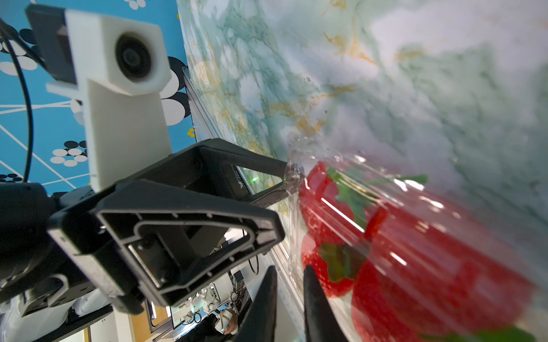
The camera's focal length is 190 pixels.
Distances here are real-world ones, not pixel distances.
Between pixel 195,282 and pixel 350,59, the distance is 13.2 centimeters.
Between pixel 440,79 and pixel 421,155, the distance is 2.6 centimeters.
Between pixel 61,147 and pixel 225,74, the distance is 46.4 centimeters.
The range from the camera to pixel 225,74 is 21.9 centimeters.
